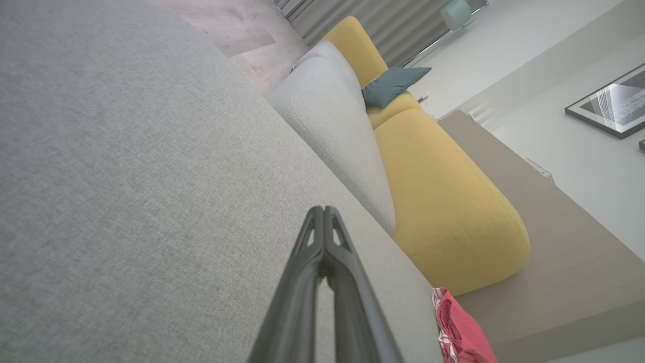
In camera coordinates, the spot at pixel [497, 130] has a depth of 1.75 meters.
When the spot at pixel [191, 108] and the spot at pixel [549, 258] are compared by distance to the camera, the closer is the spot at pixel [191, 108].
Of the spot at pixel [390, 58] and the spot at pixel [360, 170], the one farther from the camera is the spot at pixel [390, 58].
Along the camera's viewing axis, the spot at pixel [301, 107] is 0.65 meters out.
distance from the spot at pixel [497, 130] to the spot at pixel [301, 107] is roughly 1.74 meters
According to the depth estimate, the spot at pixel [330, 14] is 3.11 meters from the camera.
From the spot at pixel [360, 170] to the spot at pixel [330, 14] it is 3.25 meters.
